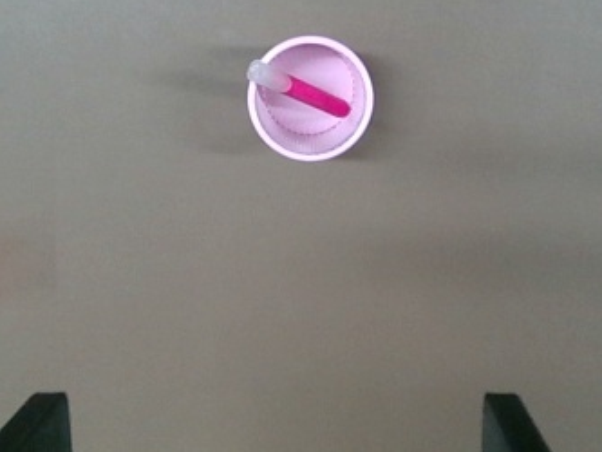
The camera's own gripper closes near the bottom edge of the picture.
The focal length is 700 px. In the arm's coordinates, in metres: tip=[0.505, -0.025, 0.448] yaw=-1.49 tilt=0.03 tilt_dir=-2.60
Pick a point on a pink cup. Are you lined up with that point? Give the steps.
Pink cup: at (362, 123)
Where the gripper would land: (302, 184)
Gap right in the image ≈ 0.047 m
Gap up in the image ≈ 0.056 m
Image right, in the arm's axes = (cos(yaw), sin(yaw)) = (cos(-1.49), sin(-1.49)) = (0.081, -0.997)
Image up, in the arm's axes = (-sin(yaw), cos(yaw)) = (0.997, 0.081)
Move = gap right × image right + gap up × image up = 0.047 × (0.081, -0.997) + 0.056 × (0.997, 0.081) = (0.060, -0.042) m
Goal = tip + move = (0.505, -0.025) + (0.060, -0.042) = (0.565, -0.067) m
Length of the move = √(0.060² + (-0.042)²) = 0.073 m
Lined up (within 0.02 m)? 0.073 ≥ 0.02, so no
